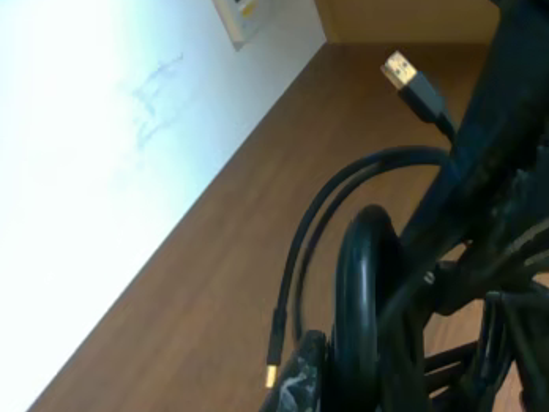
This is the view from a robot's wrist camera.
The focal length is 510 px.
The point at (108, 250) lies at roughly 69 centimeters from the camera.
Of the point at (35, 150) and the point at (193, 79), the one sitting further away is the point at (193, 79).
The z-distance from the camera to the point at (248, 283) is 65 centimeters.
The z-distance from the camera to the point at (483, 16) is 80 centimeters.
The point at (119, 93) is at a depth of 67 centimeters.
